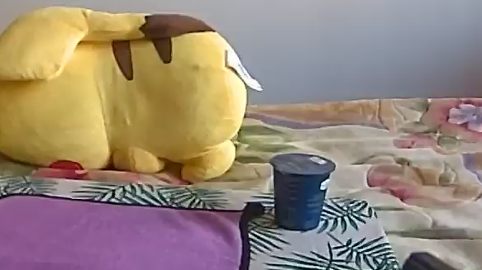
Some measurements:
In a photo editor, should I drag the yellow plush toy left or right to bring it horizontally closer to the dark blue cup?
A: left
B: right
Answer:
B
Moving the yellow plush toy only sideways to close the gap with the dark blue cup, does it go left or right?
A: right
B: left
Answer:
A
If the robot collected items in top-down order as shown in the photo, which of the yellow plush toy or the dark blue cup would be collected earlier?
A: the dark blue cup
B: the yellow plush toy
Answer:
B
